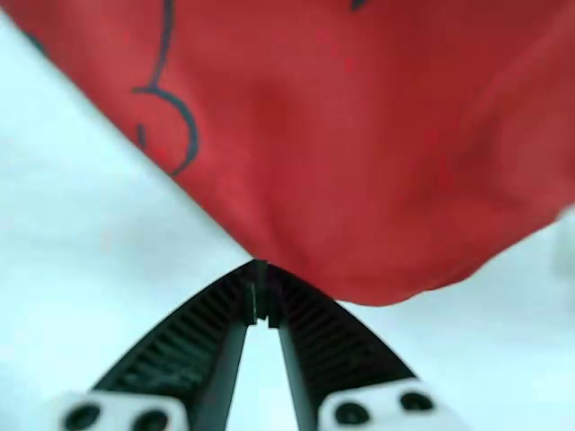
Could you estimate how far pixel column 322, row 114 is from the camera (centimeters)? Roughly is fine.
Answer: Approx. 13 centimeters
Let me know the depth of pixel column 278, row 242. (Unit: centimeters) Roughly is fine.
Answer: Approx. 14 centimeters
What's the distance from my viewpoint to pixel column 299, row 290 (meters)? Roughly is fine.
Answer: Approx. 0.12 meters
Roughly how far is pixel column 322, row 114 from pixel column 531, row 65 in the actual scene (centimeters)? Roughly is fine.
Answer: Approx. 6 centimeters
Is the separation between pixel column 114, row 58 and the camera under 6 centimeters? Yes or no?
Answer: No
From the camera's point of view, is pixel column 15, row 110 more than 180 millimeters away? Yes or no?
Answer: No
